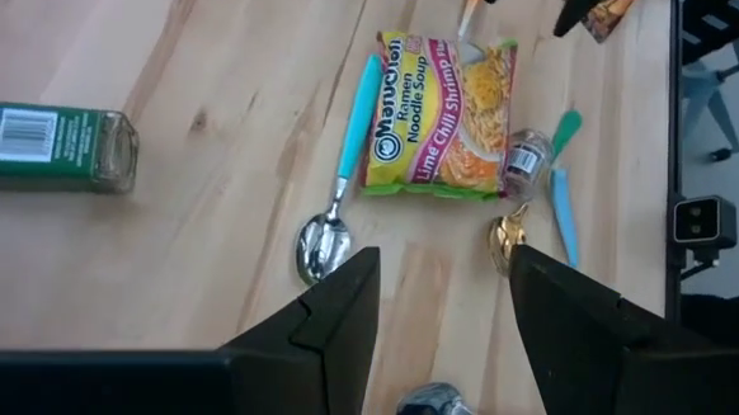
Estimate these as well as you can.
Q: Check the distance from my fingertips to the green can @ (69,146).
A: About 9 in
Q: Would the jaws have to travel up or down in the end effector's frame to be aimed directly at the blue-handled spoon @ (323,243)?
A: Down
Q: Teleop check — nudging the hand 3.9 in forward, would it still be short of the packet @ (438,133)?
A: Yep
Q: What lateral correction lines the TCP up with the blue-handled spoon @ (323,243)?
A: 3 in to the left
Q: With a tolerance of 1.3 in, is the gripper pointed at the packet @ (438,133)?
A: Yep
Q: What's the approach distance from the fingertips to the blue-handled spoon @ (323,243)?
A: About 6 in
